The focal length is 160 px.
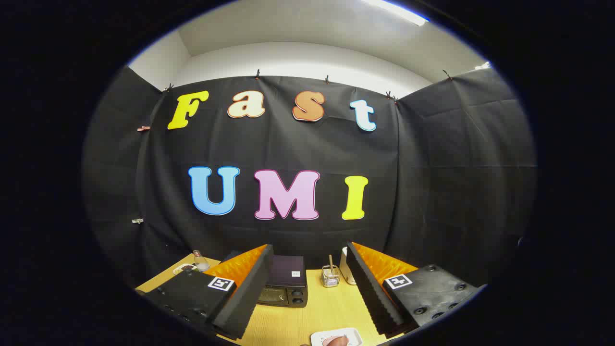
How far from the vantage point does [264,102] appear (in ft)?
2.819

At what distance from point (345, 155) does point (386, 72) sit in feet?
4.116

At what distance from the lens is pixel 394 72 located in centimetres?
114.4

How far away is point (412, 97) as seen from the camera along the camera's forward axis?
34.44 inches

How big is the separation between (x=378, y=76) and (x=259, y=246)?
6.128ft

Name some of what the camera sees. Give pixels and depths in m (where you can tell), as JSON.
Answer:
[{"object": "wooden table", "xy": [331, 312]}, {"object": "toaster oven", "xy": [287, 286], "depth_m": 0.376}, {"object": "clear glass bottle", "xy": [200, 261]}, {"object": "white container", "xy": [345, 265]}, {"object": "small wire holder", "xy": [330, 277]}, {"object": "small white tray", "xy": [350, 335]}]

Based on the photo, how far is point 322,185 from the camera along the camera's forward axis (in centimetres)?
89.6

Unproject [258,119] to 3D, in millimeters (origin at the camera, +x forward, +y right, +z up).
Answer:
(844, -318, 412)

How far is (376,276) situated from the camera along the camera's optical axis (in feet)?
0.257

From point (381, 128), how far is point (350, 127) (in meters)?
0.261

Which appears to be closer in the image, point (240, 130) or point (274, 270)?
point (274, 270)

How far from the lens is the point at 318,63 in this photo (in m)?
0.983

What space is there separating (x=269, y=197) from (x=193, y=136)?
670 mm

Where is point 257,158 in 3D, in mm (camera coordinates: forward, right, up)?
(830, -298, 130)

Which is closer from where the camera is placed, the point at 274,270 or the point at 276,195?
the point at 274,270

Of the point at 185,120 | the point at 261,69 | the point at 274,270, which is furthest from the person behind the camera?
the point at 261,69

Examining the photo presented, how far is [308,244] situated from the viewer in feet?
2.806

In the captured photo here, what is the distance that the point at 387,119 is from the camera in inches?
40.66
